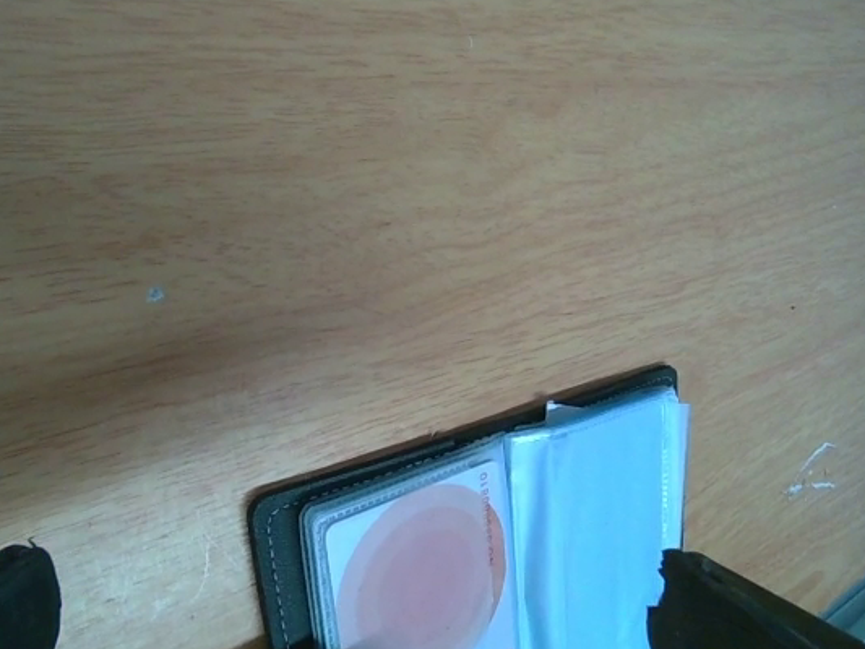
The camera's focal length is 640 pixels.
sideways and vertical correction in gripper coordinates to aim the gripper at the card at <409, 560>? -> In the gripper's frame, pointing the fingers straight at the card at <409, 560> calls for a shift of 1.3 centimetres to the right and 3.9 centimetres down.
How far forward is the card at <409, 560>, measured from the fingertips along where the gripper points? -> The card at <409, 560>: 4.7 centimetres.
